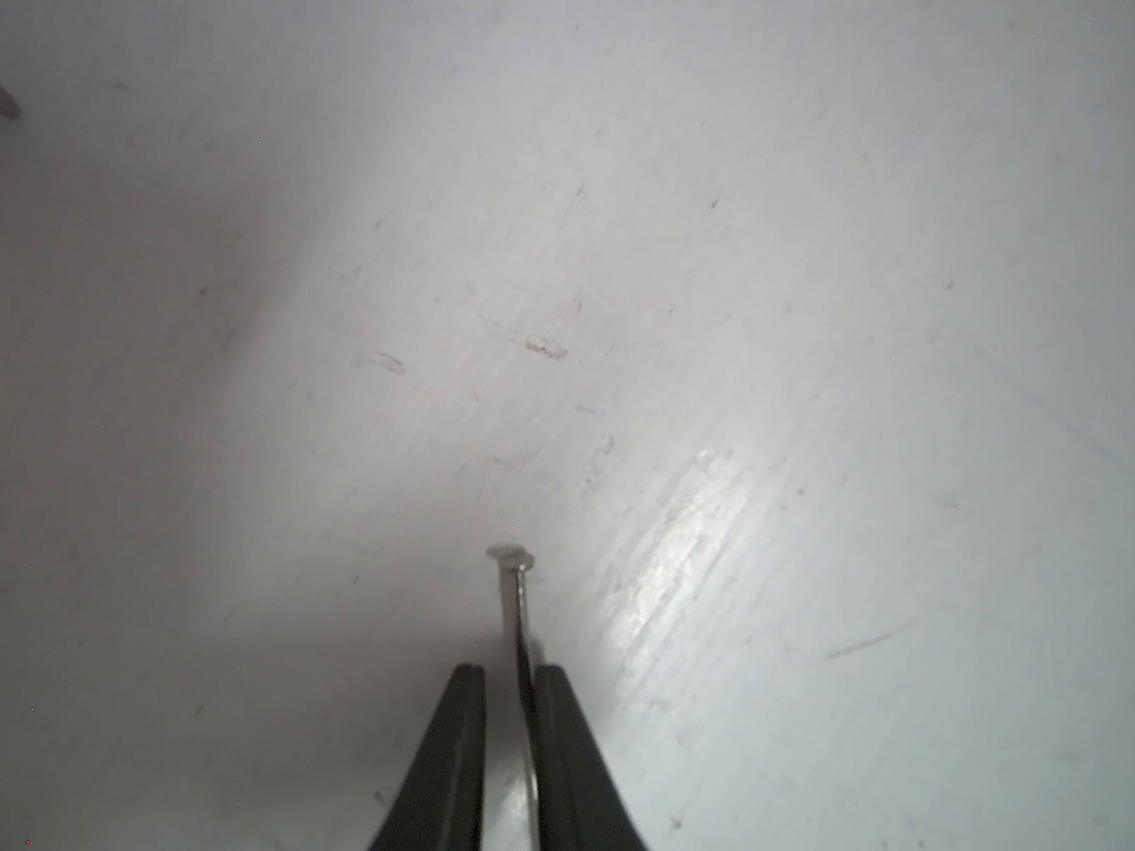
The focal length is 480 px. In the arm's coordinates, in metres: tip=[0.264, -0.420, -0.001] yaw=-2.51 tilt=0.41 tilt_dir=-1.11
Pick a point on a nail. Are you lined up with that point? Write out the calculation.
Nail: pixel (524, 653)
Going straight down, the gripper lands at: (514, 686)
Gap right in the picture ≈ 0.001 m
Gap up in the picture ≈ 0.013 m
Picture right, in the arm's axes = (cos(yaw), sin(yaw)) = (cos(-2.51), sin(-2.51)) = (-0.807, -0.590)
Picture up, in the arm's axes = (-sin(yaw), cos(yaw)) = (0.590, -0.807)
Move = gap right * picture right + gap up * picture up = 0.001 * (-0.807, -0.590) + 0.013 * (0.590, -0.807) = (0.007, -0.011) m
Goal = tip + move = (0.264, -0.420) + (0.007, -0.011) = (0.271, -0.431) m
Distance to move = sqrt(0.007^2 + (-0.011)^2) = 0.013 m
Lined up (within 0.02 m)? 0.013 < 0.02, so yes
